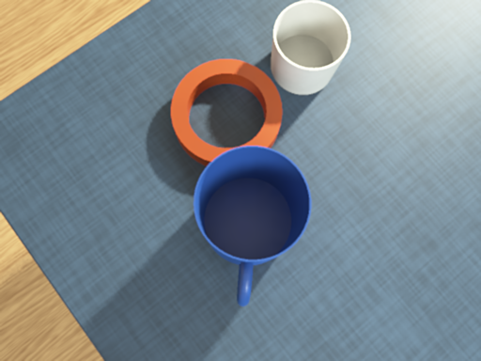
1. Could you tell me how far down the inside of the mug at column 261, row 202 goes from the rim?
4 inches
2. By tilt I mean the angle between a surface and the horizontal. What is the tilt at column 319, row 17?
88 degrees
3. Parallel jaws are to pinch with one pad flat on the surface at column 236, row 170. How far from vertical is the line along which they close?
88 degrees
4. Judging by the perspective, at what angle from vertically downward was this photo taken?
13 degrees
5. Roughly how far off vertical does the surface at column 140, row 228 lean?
90 degrees
